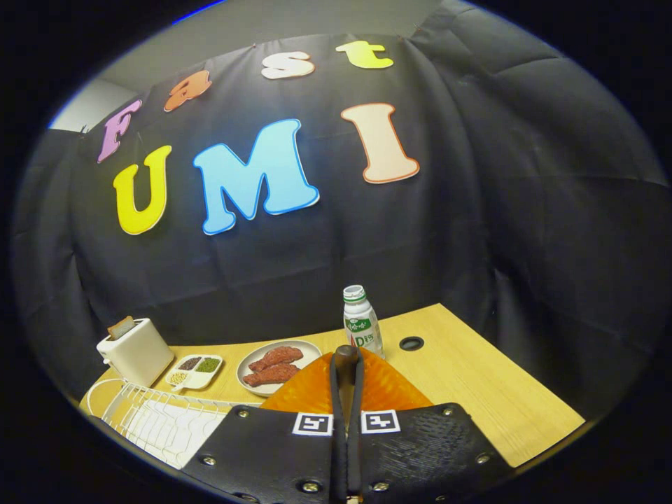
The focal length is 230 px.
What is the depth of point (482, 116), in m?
0.445
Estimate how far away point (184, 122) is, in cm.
49.3
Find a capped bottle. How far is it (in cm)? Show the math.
Location: (362, 320)
Endpoints: (344, 327), (377, 319)
Span in the image = √((377 - 344)² + (327 - 319)²) = 34 px
Physical span ≈ 5.8 cm
Depth = focal length · physical span / span in the image = 230 · 5.8 / 34 = 39.2 cm
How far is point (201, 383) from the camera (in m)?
0.389
